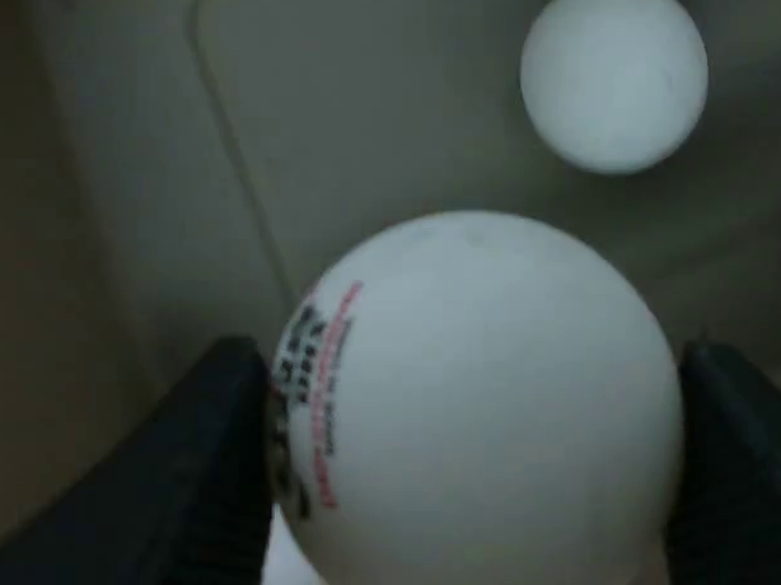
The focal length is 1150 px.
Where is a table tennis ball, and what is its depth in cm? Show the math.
Location: (473, 455)
Opposite edges: (275, 398), (679, 398)
Apparent span = 679 - 275 = 404 px
Real span ≈ 3.7 cm
Distance from the camera = focal length * real span / apparent span = 1150 * 3.7 / 404 = 10.5 cm
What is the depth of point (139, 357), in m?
0.25
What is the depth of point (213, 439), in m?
0.09
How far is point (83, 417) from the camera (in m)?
0.21
